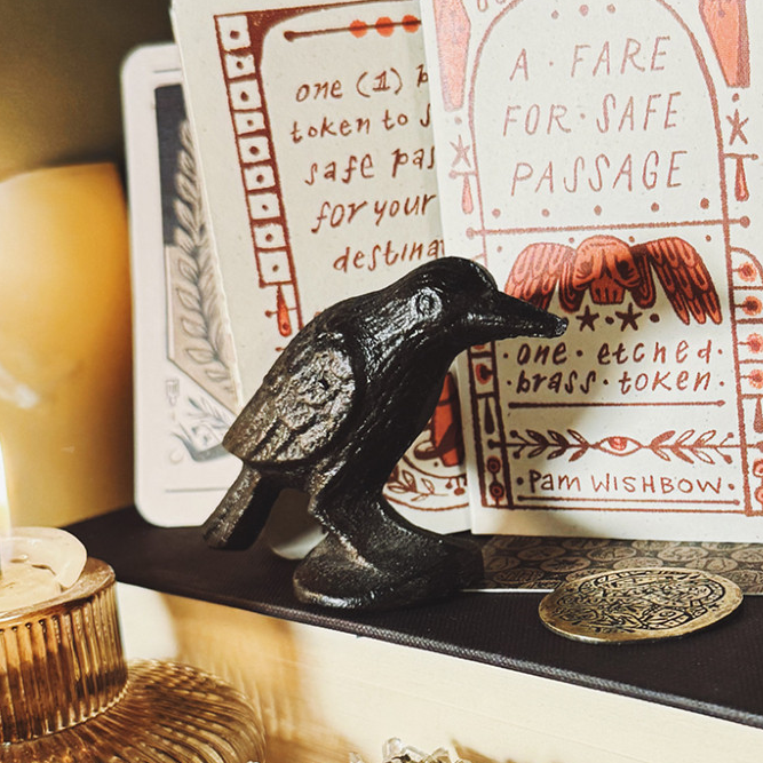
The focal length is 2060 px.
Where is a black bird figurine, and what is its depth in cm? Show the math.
Location: (363, 430)
Edge pixels: (299, 595), (440, 256)
Span in pixels = √((440 - 299)² + (595 - 256)²) = 367 px
Actual span ≈ 7.2 cm
Depth = focal length · actual span / span in pixels = 2060 · 7.2 / 367 = 40.4 cm
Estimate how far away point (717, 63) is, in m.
0.41
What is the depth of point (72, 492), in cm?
49.5
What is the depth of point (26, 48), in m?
0.51
